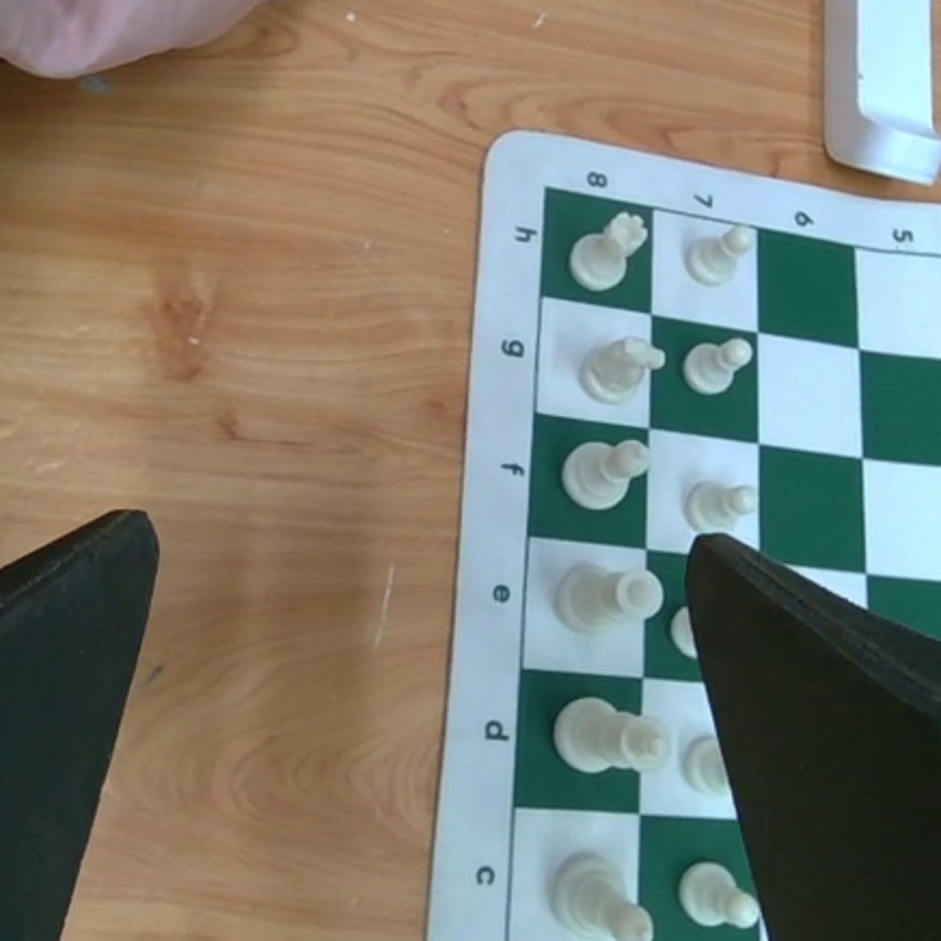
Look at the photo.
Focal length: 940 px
What's the sideways correction so the jaws line up with the white figures near [609, 251] (centimetres)? -> 5.5 right
